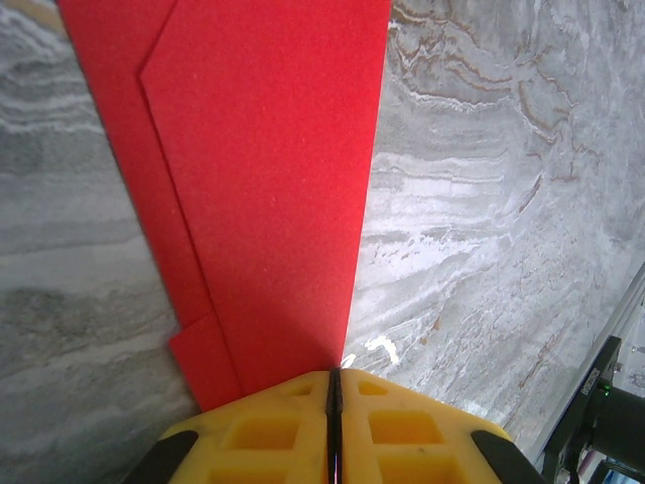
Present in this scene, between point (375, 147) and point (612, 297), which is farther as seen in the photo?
point (612, 297)

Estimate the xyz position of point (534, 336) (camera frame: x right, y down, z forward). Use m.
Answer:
(0.114, 0.052, 0.217)

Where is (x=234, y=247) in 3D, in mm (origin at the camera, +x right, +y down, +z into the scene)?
(-16, 1, 67)

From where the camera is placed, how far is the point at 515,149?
14.5 centimetres

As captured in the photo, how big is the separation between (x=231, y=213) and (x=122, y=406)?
0.04 meters

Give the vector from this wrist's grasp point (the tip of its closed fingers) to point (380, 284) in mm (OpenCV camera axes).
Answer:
(12, -24, 10)

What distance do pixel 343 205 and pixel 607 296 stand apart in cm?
38.2

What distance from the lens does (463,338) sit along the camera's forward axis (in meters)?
0.15

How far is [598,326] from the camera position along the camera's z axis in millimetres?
361

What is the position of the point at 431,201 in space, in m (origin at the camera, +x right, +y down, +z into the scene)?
(0.030, -0.012, 0.112)

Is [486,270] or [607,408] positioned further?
[607,408]

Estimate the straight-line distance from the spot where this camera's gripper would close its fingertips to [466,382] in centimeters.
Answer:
9.0

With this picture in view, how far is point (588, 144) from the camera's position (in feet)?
0.69

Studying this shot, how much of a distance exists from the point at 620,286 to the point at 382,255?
1.379 feet

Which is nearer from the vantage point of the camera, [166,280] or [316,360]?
[166,280]

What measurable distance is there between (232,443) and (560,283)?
231mm

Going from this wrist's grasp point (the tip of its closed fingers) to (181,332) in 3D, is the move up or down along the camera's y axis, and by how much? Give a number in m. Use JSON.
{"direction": "up", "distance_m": 0.020}

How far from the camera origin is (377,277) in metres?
0.10

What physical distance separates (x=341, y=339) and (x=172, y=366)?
0.129 ft

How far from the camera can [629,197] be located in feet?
1.09

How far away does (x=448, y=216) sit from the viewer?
120 millimetres

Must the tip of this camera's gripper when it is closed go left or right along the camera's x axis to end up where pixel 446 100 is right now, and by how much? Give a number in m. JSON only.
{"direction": "right", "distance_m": 0.031}

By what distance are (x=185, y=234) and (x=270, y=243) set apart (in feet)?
0.05

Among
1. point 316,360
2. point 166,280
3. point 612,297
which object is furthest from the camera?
point 612,297

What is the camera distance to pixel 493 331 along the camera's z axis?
169 mm

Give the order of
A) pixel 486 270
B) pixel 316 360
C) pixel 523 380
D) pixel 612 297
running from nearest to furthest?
pixel 316 360
pixel 486 270
pixel 523 380
pixel 612 297

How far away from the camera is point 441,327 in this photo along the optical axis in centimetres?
13.3
